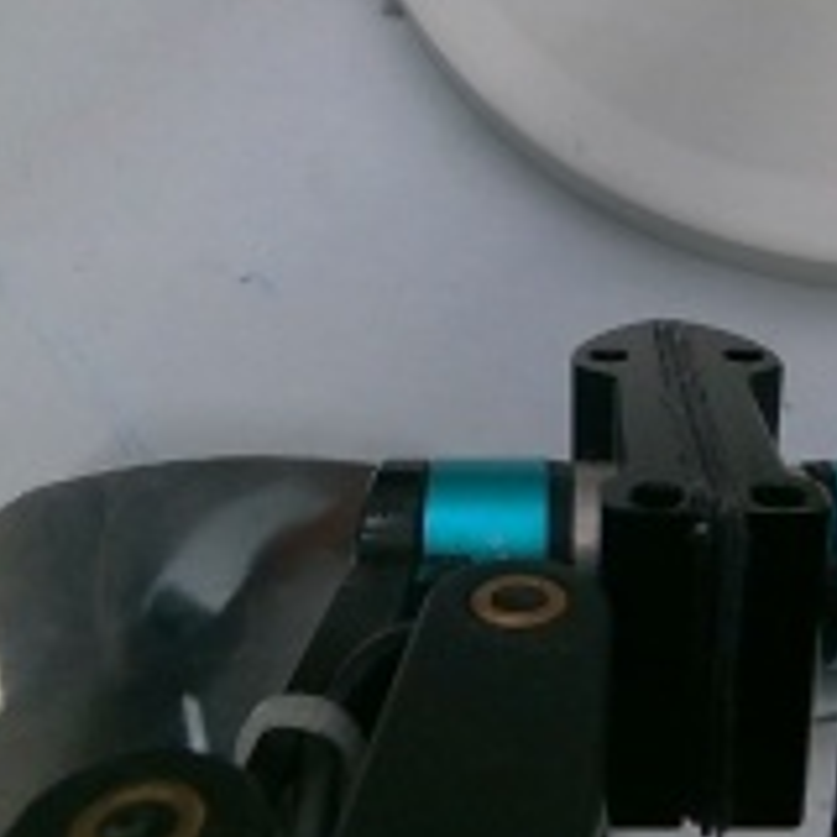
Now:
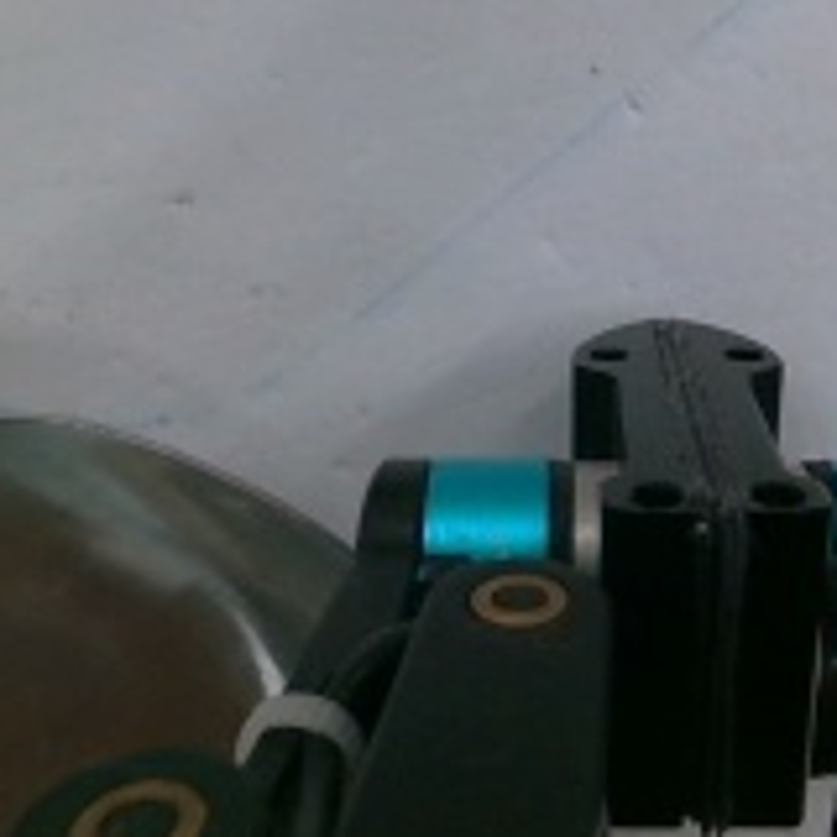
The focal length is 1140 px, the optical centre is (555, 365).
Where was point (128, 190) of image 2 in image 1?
hidden
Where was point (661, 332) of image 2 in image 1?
on the gripper
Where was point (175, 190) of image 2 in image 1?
hidden
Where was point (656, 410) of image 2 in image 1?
on the gripper
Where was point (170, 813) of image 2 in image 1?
on the gripper
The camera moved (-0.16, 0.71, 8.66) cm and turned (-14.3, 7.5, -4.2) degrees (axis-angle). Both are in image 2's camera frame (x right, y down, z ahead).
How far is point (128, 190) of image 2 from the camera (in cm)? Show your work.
In image 1: hidden, so can't triangulate
Estimated depth ≈ 11.0 cm
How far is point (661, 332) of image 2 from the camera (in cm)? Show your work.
In image 1: it moves with the camera, so can't triangulate
Estimated depth ≈ 10.8 cm
